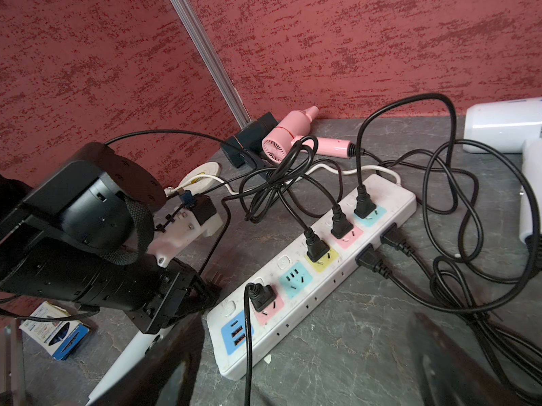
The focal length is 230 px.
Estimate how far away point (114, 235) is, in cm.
18.8
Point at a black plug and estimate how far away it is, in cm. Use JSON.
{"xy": [342, 226], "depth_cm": 29.2}
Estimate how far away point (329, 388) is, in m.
0.22
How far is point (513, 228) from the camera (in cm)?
26.0
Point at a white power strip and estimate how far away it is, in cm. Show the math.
Location: (304, 281)
Endpoints: (284, 248), (327, 295)
Apparent size = sqrt((327 - 284)^2 + (295 - 248)^2) = 64 px
Actual size: about 8.1 cm
Distance from the camera = focal length * actual size / apparent size = 230 * 8.1 / 64 = 29.1 cm
